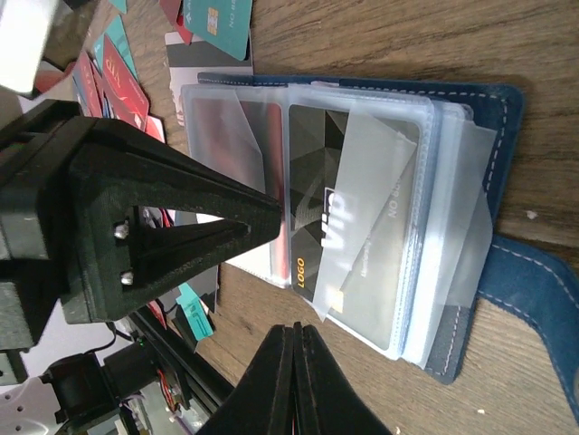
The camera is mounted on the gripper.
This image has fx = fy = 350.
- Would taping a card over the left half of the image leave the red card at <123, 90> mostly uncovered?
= no
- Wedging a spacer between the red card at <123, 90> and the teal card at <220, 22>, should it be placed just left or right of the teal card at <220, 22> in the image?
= left
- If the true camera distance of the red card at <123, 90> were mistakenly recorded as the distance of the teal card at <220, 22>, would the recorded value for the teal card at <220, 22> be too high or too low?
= too high
